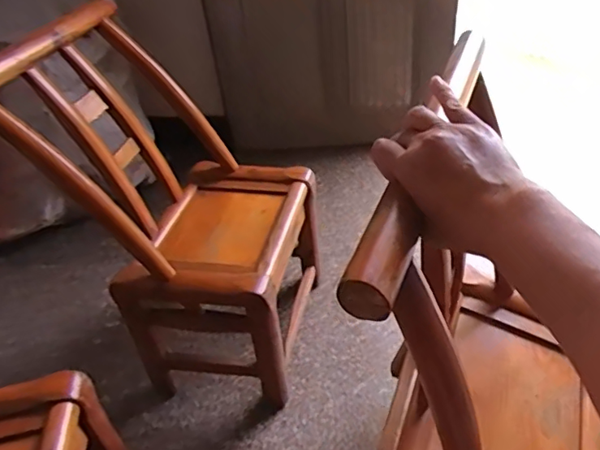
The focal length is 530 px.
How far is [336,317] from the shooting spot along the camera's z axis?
127.2 cm

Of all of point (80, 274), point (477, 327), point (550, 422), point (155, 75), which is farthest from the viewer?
point (80, 274)

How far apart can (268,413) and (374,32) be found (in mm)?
1277

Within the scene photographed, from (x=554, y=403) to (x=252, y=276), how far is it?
1.737ft

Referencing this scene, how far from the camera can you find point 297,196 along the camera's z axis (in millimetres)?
1105

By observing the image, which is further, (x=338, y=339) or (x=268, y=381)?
(x=338, y=339)

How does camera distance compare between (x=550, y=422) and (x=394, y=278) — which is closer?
(x=394, y=278)

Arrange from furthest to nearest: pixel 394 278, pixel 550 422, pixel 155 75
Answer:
pixel 155 75 → pixel 550 422 → pixel 394 278

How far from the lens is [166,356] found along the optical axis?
1117mm

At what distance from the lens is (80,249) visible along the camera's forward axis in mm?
1602

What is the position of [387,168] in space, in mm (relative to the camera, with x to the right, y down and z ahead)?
(67, -42, 386)

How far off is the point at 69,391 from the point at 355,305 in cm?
63.8

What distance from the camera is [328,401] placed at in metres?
1.118

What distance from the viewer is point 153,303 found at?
1022mm

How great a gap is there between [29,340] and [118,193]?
52.5 cm

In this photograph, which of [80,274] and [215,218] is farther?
[80,274]

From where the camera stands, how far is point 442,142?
355 millimetres

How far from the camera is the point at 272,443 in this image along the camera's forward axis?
3.500 ft

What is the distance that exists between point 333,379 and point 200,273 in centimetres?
39.7

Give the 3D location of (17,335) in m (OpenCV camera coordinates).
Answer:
(-0.634, 0.250, 1.381)

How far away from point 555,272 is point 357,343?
0.967 metres

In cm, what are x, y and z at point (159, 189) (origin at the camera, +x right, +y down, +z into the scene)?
(-42.2, -11.6, 176.1)

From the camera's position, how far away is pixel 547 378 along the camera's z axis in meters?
0.707
